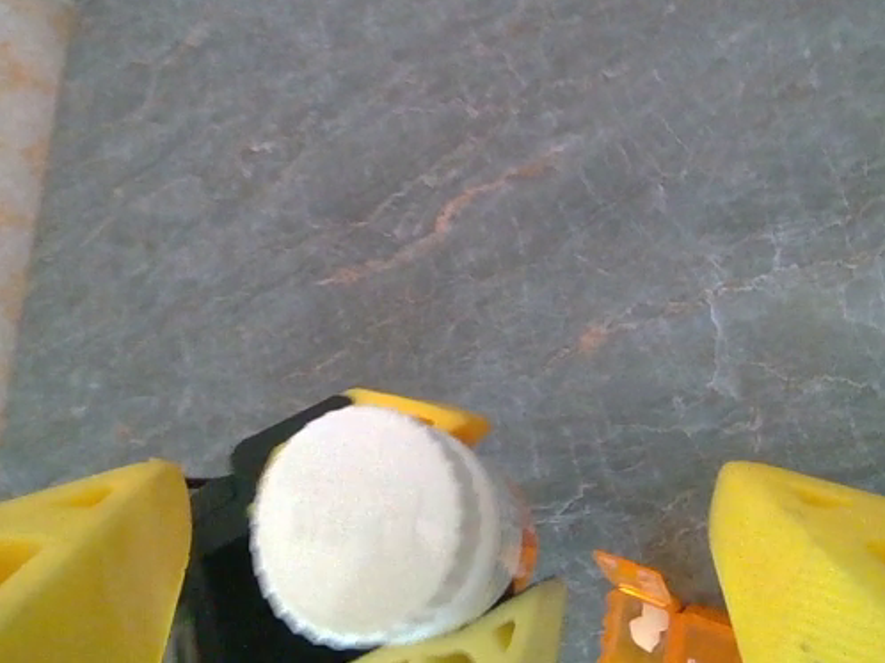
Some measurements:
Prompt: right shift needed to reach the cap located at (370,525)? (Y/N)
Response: N

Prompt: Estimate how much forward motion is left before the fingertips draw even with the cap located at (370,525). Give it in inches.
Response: 0.8

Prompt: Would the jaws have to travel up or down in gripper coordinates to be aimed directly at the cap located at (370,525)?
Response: down

